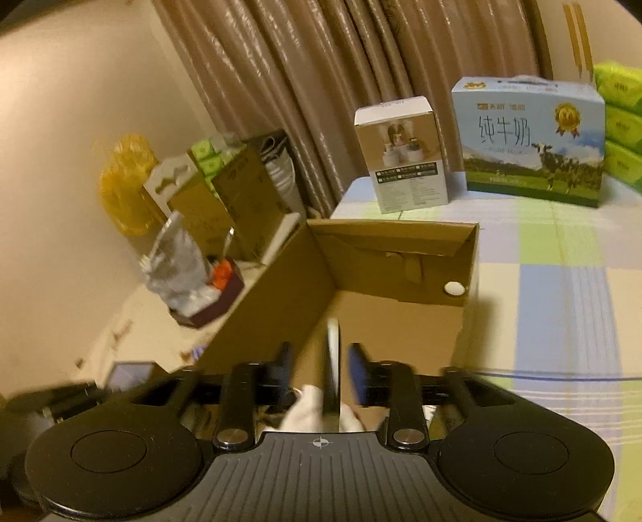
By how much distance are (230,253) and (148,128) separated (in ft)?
3.265

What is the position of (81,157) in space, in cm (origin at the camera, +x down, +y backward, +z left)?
(-59.6, -104.9, 117.0)

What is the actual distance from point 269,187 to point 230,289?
0.576m

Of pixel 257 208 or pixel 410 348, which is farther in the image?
pixel 257 208

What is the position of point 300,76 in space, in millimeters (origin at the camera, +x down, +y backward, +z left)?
(-983, -1227, 88)

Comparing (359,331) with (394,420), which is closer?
(394,420)

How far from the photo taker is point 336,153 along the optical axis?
1.508m

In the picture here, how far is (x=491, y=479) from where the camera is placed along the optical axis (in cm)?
4.0

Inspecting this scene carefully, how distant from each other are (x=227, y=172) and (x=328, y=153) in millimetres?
652

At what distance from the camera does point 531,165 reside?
0.395 metres

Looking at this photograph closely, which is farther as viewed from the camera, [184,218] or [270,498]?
[184,218]

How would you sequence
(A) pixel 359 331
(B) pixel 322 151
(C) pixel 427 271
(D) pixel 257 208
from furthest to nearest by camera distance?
(B) pixel 322 151 > (D) pixel 257 208 > (A) pixel 359 331 > (C) pixel 427 271

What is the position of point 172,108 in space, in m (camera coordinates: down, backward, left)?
(-1.042, -1.469, 0.894)

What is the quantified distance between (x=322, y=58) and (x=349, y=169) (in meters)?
0.632

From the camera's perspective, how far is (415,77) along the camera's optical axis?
1.072m

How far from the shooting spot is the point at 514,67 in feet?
2.774

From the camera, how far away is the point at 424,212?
1.702ft

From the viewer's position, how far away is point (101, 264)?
1229mm

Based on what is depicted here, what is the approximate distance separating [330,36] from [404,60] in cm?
35.2

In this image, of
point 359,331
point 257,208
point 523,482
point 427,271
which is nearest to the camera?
point 523,482

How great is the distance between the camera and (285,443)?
5.6 cm

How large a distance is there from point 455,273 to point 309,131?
4.556 feet

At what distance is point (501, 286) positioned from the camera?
0.349 m
